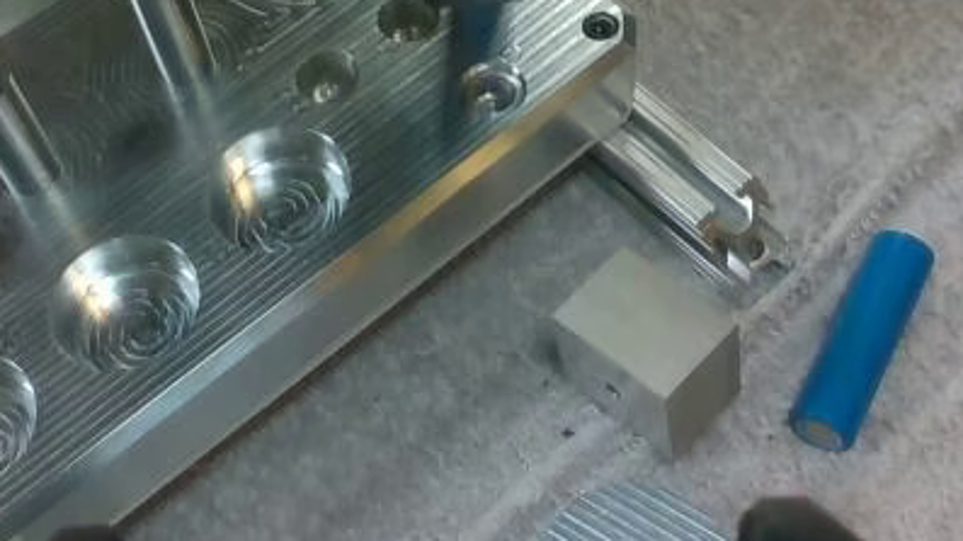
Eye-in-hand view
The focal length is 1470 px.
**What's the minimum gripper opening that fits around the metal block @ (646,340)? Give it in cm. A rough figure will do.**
5 centimeters

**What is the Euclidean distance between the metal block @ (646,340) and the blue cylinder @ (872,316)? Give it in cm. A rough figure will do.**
7 centimeters

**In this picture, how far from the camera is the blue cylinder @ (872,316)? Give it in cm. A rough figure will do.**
41 centimeters

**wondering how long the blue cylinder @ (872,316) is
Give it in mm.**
67 millimeters

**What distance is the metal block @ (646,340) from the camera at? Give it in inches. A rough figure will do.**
15 inches

